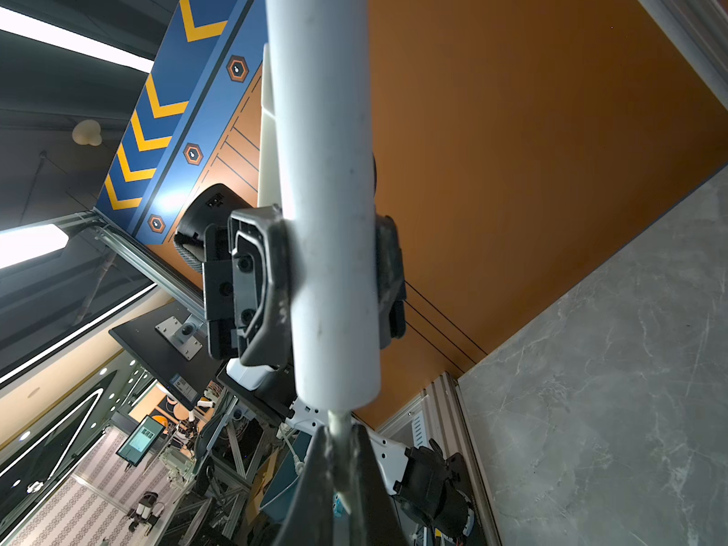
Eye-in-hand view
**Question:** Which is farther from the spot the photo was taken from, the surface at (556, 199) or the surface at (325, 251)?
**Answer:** The surface at (556, 199).

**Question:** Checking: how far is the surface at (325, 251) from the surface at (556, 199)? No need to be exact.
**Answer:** 71 centimeters.

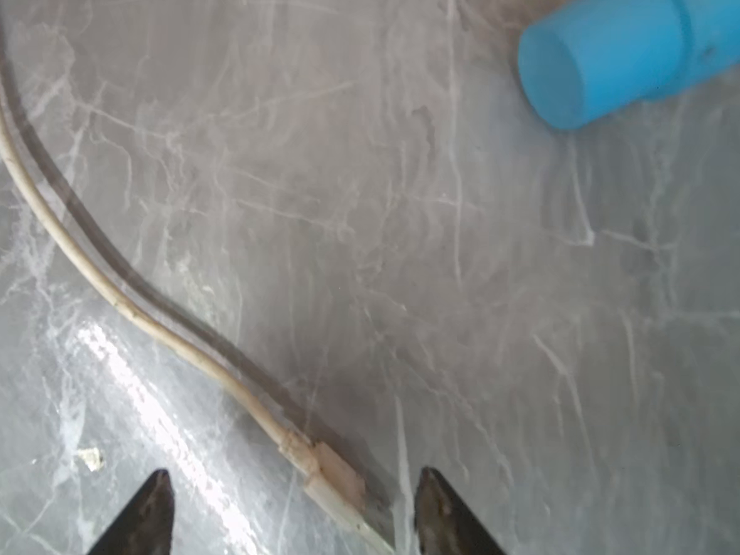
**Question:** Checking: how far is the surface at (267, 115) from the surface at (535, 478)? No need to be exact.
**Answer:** 12 centimeters.

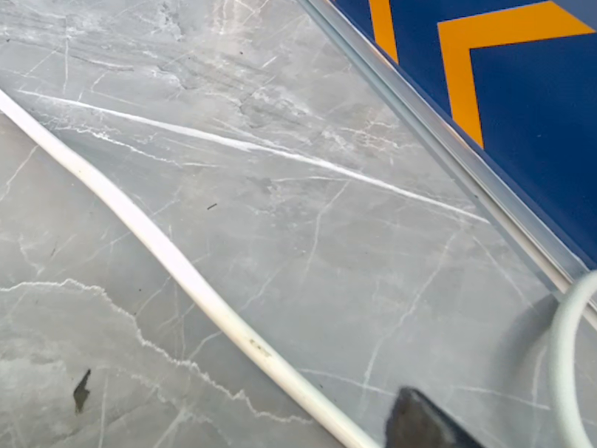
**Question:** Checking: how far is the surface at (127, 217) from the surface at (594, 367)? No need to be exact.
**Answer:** 18 centimeters.

